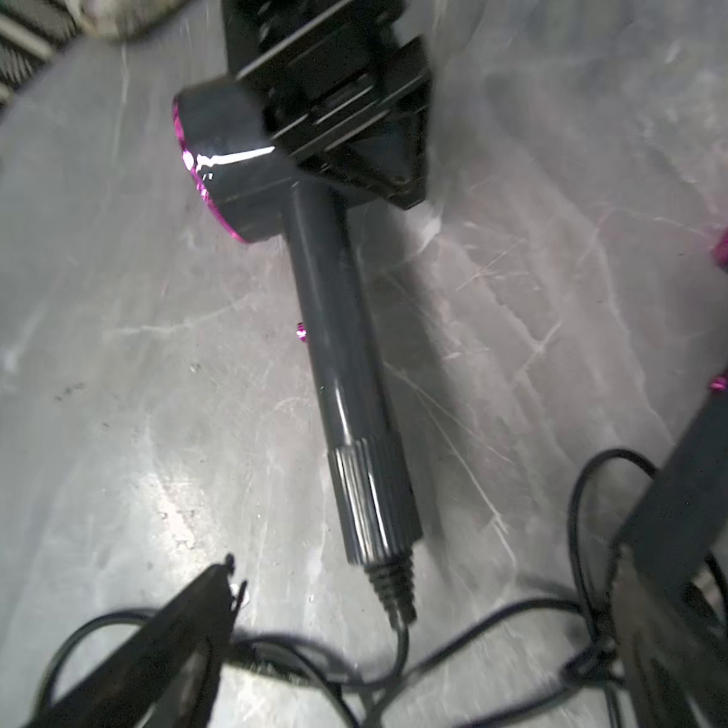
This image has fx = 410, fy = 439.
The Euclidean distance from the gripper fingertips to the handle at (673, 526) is 15.2 centimeters.
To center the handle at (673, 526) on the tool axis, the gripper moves 11.8 centimeters right and 6.1 centimeters down.
